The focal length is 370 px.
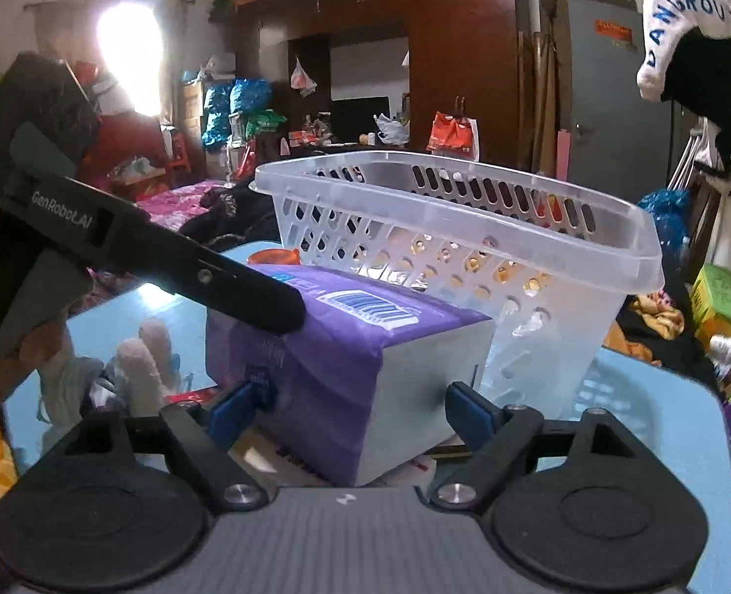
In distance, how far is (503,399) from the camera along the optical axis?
21.0cm

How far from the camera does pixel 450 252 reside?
18.6cm

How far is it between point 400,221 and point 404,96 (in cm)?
303.5

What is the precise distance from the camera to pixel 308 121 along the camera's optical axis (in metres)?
2.998

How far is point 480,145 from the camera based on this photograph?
216.4 centimetres

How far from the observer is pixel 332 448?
0.114 metres

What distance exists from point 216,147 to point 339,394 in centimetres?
340.9

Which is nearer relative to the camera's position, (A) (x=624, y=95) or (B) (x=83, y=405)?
(B) (x=83, y=405)

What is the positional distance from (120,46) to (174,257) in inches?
147.41

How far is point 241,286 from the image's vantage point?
11.4cm

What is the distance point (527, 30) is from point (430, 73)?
0.796 metres

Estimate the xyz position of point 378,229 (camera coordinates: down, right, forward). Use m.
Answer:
(-0.040, 0.008, 0.212)

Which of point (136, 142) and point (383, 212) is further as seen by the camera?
point (136, 142)

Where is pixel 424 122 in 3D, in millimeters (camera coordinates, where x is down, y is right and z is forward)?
(-1199, 414, 2306)

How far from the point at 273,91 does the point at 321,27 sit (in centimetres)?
76.5

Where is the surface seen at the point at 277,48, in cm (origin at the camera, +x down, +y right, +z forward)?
(-223.2, -76.2, 268.6)

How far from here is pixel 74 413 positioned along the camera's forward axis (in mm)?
140

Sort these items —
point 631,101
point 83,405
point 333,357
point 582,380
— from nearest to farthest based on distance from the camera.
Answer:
point 333,357 → point 83,405 → point 582,380 → point 631,101

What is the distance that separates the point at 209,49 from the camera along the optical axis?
297.6 cm

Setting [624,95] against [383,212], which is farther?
[624,95]

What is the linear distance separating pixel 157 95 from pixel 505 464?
12.633 feet

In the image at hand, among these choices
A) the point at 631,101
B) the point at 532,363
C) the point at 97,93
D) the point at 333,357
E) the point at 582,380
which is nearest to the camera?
the point at 333,357

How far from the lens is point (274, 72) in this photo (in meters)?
2.809
